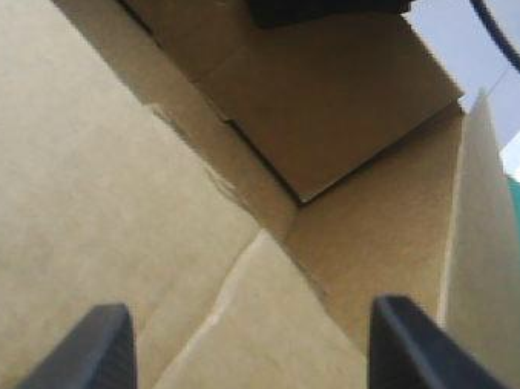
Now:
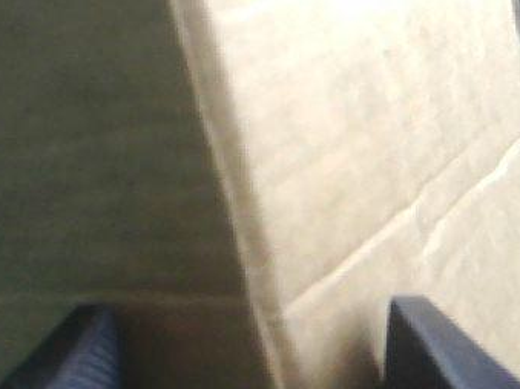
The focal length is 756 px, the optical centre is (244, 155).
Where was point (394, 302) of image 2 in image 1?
on the gripper
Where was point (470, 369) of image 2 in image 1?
on the gripper
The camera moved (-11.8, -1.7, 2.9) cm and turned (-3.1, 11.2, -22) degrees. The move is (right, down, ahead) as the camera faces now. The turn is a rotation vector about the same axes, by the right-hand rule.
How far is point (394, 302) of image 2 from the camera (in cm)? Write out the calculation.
In image 1: it moves with the camera, so can't triangulate
Estimated depth ≈ 11.3 cm
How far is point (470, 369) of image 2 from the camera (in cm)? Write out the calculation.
In image 1: it moves with the camera, so can't triangulate
Estimated depth ≈ 9.1 cm
